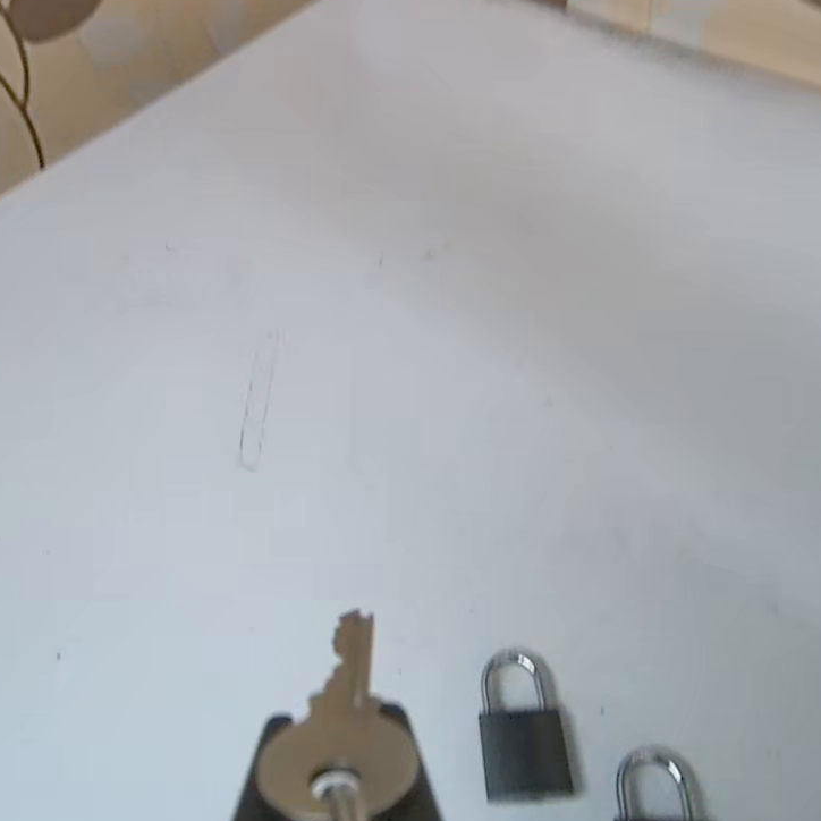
The nearer to the camera, of the key and the padlock near x=526, y=736, is the key.
